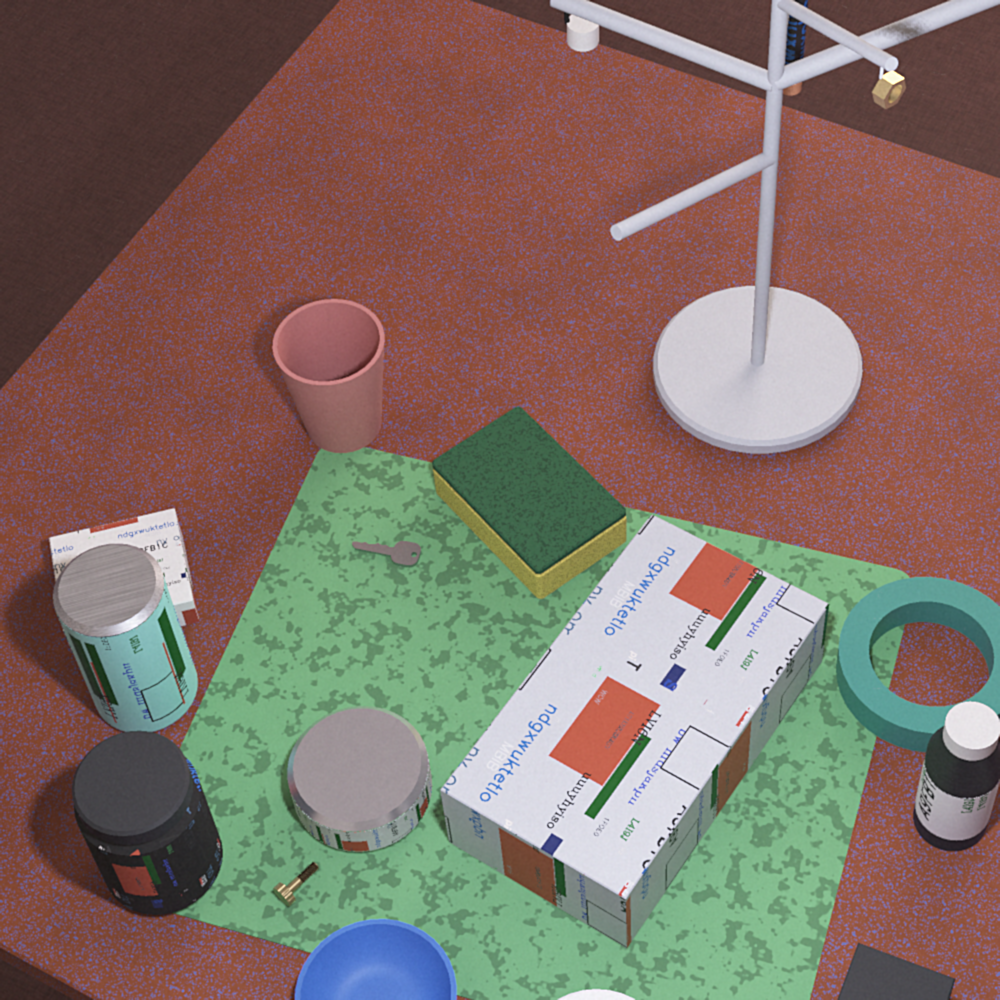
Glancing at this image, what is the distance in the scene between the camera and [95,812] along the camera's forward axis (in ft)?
3.835

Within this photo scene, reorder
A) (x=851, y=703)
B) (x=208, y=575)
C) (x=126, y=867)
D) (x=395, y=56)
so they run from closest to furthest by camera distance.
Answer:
(x=126, y=867) → (x=851, y=703) → (x=208, y=575) → (x=395, y=56)

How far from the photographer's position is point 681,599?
127.2 cm

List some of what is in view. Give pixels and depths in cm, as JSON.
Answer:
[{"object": "cap", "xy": [582, 34], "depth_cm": 128.9}, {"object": "key", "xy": [395, 552], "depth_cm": 138.4}]

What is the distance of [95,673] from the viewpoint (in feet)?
4.140

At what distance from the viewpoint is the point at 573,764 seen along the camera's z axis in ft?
3.971

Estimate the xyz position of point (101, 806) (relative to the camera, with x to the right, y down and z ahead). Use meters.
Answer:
(-0.222, 0.171, 1.171)

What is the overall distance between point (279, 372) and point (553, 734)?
394mm

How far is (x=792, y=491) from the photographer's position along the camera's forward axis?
1399mm

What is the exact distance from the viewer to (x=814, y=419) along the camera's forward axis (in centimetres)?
141.6

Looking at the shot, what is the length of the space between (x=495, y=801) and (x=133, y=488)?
385 mm

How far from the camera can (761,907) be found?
122.4 cm

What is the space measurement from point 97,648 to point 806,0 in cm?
58.9

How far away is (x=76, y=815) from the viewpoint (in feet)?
3.904

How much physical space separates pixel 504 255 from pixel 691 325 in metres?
0.158

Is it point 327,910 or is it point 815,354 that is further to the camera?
point 815,354

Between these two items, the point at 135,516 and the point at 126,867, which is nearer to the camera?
the point at 126,867

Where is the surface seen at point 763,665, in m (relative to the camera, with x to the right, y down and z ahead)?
(0.156, 0.098, 1.242)
